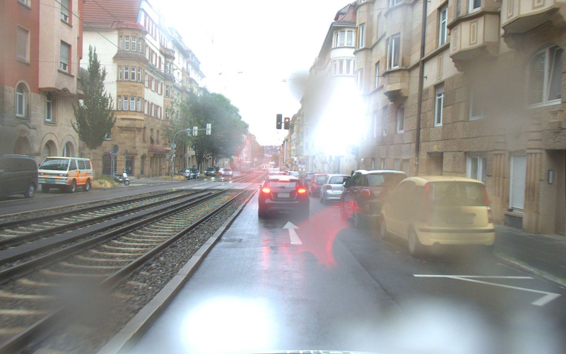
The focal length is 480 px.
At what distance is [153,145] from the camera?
2470 inches

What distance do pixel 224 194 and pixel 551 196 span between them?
23711mm

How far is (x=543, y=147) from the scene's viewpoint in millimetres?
12440

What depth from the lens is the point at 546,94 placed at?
1275cm

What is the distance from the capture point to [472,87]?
17.5 m

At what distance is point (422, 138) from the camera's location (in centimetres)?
2268

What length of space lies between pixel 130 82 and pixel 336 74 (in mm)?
23838

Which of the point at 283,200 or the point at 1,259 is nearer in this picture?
the point at 1,259

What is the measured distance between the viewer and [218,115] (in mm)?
78515

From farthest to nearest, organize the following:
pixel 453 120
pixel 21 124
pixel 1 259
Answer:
pixel 21 124
pixel 453 120
pixel 1 259

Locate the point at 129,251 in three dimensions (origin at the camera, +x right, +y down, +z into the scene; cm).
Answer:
(-318, 148, 955)

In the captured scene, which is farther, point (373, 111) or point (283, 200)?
point (373, 111)

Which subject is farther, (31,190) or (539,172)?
(31,190)

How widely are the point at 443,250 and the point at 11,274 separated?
714cm

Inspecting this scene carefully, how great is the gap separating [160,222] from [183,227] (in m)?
1.15

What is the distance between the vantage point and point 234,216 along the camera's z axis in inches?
624

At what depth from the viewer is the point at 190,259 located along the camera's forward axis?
7895 millimetres

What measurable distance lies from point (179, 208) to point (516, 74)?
12.6 m

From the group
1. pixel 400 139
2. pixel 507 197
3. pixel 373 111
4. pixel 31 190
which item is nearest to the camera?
pixel 507 197

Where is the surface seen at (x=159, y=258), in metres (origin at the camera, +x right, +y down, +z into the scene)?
(-2.29, 1.45, 8.52)

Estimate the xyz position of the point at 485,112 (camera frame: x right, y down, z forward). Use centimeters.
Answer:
(684, -202, 1647)

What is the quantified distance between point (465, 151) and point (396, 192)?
7.94 metres

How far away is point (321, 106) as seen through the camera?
7003cm
